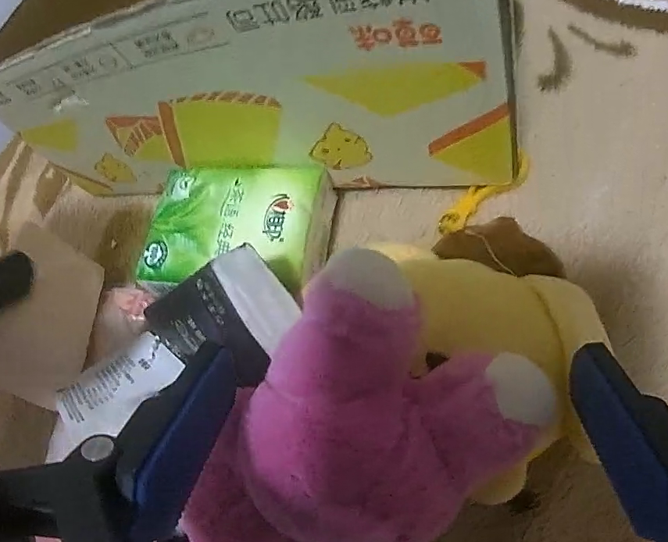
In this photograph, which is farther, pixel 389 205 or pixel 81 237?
pixel 81 237

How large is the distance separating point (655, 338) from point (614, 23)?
0.165 m

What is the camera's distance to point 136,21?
0.407ft

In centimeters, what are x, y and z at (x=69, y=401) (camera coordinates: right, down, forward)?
(-10.1, 5.1, 16.0)

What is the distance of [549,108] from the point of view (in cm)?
18.8

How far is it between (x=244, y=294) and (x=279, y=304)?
0.012 meters

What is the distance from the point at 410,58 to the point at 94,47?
0.348 ft

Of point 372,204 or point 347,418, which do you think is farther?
point 372,204

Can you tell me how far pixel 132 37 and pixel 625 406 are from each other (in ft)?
0.537

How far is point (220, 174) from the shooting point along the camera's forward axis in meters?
0.195

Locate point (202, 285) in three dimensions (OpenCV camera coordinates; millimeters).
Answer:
(-39, 5, 140)

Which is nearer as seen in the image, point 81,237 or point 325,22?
point 325,22

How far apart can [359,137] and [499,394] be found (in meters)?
0.105

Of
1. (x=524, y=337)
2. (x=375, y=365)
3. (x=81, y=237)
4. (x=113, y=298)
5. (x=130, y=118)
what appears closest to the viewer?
(x=375, y=365)

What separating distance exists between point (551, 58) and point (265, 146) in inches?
5.56

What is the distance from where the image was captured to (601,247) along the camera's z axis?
0.515 ft

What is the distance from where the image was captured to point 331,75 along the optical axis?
0.138 metres

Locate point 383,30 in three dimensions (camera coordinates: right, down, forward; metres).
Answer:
(0.012, -0.064, 0.117)

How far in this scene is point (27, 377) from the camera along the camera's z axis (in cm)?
17.0

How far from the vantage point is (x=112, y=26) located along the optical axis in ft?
0.414

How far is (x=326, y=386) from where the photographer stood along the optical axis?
0.330 feet

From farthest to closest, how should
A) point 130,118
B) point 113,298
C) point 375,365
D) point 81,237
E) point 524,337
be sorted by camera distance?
point 81,237
point 113,298
point 130,118
point 524,337
point 375,365

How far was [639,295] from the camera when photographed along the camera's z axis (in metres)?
0.145
